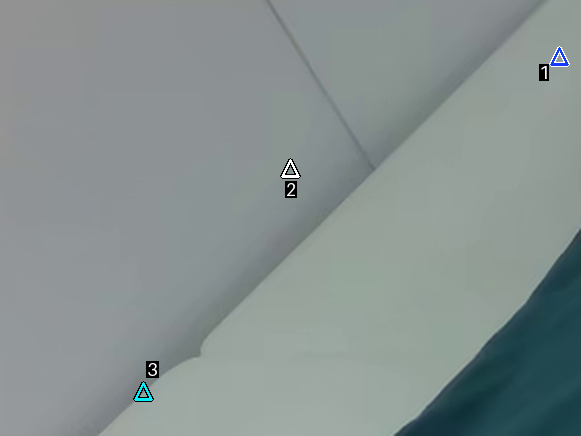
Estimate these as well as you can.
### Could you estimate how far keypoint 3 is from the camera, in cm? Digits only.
85.1

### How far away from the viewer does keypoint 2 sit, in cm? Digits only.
94.7

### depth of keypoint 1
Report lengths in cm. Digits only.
93.4

